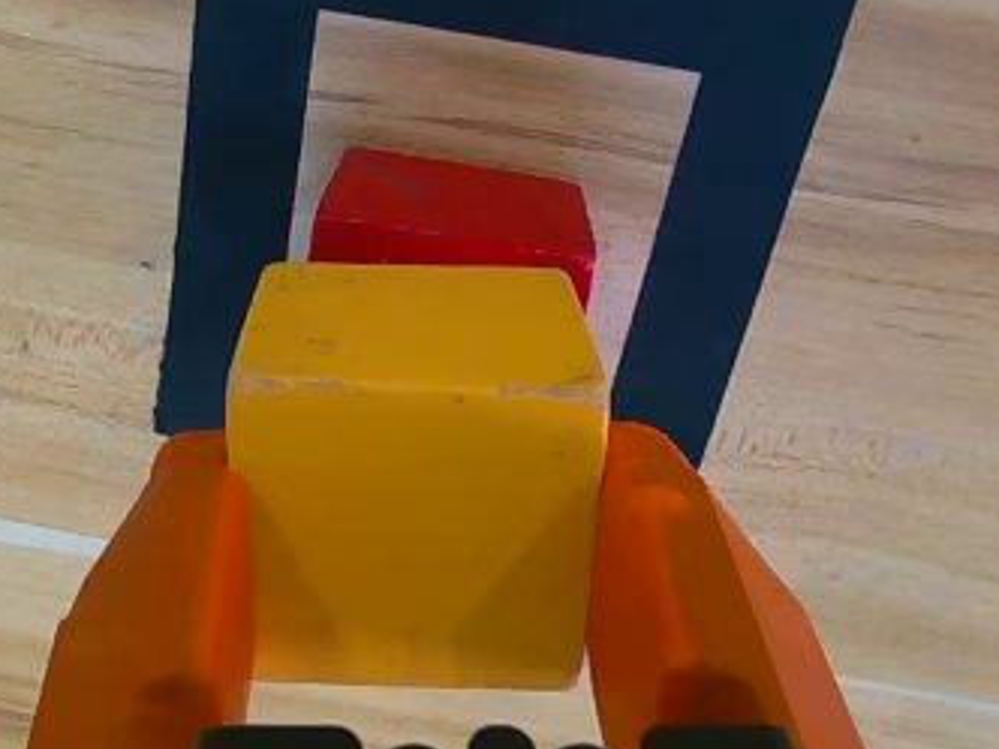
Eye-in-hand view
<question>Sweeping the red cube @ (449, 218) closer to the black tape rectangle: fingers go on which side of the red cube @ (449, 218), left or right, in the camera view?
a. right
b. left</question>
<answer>a.</answer>
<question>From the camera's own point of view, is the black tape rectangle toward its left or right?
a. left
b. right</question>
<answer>a.</answer>
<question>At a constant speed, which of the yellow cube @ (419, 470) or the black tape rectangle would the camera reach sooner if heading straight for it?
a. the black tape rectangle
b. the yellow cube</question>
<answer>b.</answer>
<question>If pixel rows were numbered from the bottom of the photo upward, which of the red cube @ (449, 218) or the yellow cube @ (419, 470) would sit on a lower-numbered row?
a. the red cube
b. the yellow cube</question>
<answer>b.</answer>
